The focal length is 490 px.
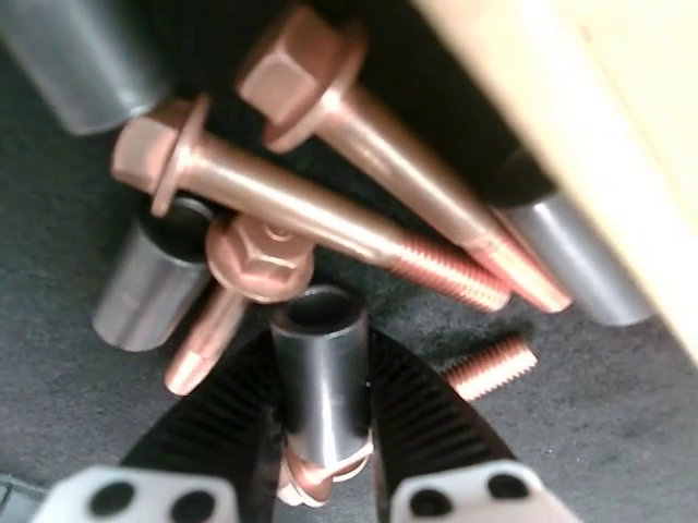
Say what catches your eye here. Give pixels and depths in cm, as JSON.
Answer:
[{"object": "cardboard box wall", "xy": [567, 143], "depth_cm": 6.1}, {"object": "dark sleeve", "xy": [319, 381], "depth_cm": 9.9}]

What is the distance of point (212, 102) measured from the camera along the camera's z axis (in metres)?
0.083

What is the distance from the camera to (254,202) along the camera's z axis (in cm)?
7.8

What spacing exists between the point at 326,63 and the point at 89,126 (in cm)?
3.4

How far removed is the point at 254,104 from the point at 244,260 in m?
0.029

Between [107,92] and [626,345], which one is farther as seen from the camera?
[626,345]

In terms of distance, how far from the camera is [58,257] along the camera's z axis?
0.112m

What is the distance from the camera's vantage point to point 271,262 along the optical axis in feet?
0.281

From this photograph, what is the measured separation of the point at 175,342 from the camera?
5.26 inches

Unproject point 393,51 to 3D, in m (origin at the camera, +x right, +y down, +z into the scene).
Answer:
(0.005, -0.032, 0.075)

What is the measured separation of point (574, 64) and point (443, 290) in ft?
0.167

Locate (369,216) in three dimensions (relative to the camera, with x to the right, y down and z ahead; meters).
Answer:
(0.002, -0.008, 0.087)

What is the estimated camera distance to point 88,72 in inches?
2.47

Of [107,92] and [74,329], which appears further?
[74,329]

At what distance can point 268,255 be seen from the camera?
0.085 m

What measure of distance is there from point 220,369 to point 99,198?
4.2 centimetres

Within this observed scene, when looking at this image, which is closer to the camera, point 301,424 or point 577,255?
point 577,255

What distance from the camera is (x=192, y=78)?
0.080 meters
